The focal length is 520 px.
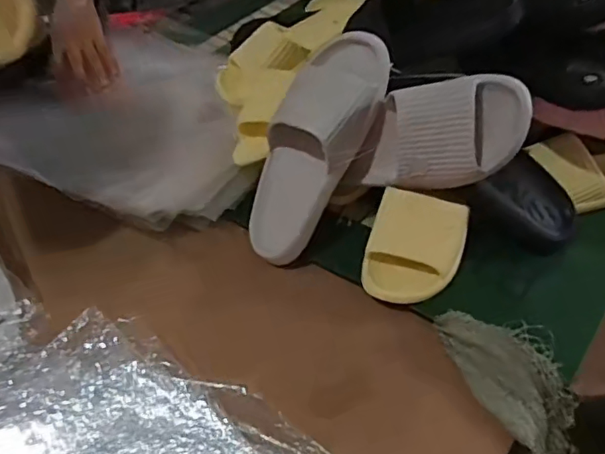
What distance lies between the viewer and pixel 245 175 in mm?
722

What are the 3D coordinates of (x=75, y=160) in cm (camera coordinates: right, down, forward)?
(-32.8, -9.0, 80.0)

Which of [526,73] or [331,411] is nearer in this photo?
[331,411]

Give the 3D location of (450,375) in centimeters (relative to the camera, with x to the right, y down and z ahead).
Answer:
(16.9, 17.0, 56.9)

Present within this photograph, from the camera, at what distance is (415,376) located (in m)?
0.584

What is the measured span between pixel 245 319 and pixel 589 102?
1.503 ft

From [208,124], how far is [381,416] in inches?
19.33

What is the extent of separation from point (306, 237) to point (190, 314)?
16.4cm

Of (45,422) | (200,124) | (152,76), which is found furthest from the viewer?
(152,76)

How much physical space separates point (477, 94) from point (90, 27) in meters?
0.680

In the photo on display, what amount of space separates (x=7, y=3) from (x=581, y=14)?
0.603 metres

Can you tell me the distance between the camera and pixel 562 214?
63.8cm

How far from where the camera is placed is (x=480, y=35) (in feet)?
2.201

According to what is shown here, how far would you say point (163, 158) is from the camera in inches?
30.71

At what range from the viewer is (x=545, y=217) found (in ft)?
2.092

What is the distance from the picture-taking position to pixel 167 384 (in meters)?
0.513

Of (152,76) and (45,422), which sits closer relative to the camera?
(45,422)

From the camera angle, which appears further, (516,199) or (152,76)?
(152,76)

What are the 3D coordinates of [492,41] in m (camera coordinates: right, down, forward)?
(0.230, -0.217, 0.665)

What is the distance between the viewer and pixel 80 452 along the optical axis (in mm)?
468

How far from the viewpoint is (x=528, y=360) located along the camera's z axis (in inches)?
19.85

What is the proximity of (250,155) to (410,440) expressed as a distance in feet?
1.374

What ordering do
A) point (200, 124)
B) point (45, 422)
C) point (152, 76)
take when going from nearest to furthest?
point (45, 422) → point (200, 124) → point (152, 76)
